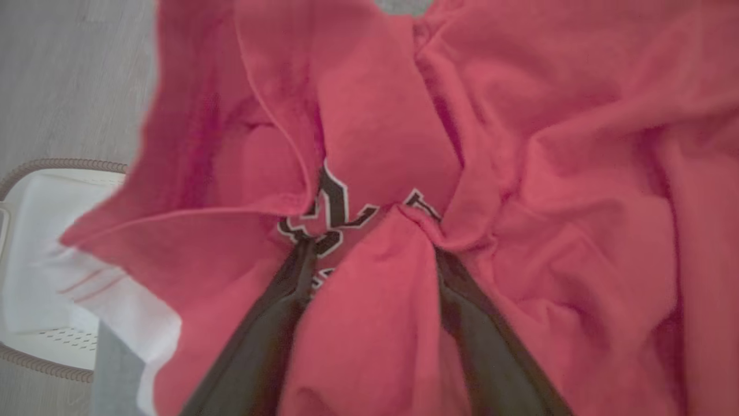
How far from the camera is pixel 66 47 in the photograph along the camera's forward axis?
1.678ft

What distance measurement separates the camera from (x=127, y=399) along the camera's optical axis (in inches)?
4.25

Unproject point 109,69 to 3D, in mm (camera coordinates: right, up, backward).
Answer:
(-496, 287, -510)

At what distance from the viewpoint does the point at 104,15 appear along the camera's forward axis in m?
0.522

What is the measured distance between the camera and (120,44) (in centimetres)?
51.3

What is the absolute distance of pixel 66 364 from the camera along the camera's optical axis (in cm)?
28.3

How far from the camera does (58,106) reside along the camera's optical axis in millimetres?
503

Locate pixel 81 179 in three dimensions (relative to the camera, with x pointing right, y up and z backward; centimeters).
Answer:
(-38.2, 5.4, -35.7)

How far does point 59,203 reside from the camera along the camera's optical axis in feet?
1.189

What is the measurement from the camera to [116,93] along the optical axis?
20.08 inches
